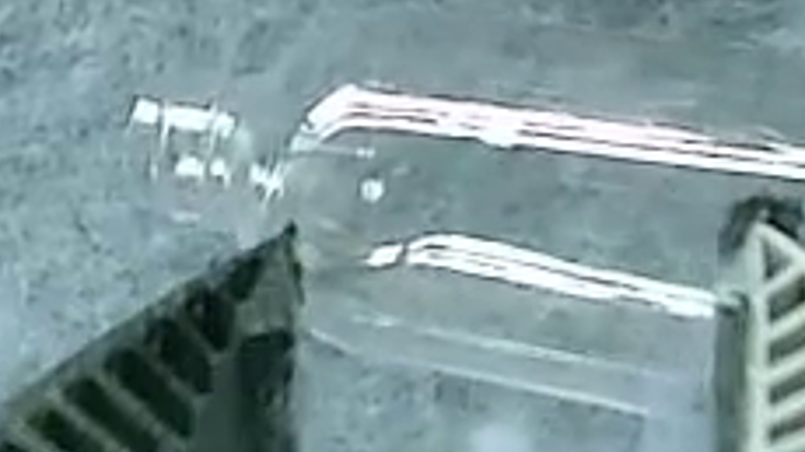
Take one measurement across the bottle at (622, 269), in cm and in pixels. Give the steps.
Real size ~ 4.6 cm
Edge pixels: (604, 403), (654, 38)
Size in the image = sqrt((654 - 604)**2 + (403 - 38)**2) = 368 px
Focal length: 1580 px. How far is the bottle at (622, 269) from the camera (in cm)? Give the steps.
Depth = focal length * real size / size in the image = 1580 * 4.6 / 368 = 19.7 cm
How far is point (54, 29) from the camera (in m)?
0.23
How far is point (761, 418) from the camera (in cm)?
10.9
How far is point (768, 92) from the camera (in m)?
0.20
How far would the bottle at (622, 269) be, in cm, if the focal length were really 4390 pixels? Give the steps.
Depth = focal length * real size / size in the image = 4390 * 4.6 / 368 = 54.9 cm
